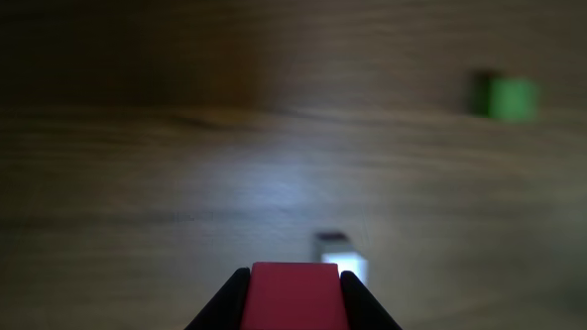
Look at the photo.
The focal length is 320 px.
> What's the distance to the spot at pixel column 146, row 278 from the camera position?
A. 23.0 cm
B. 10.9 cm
A
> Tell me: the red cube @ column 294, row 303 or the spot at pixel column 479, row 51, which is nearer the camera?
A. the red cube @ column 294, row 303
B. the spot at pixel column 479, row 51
A
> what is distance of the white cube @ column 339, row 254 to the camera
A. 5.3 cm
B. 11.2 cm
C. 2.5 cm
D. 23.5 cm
D
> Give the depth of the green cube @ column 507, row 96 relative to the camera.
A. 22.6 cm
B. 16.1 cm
A
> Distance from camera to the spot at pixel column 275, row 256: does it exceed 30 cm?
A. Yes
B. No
B
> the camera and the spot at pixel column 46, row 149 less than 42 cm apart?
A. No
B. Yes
B
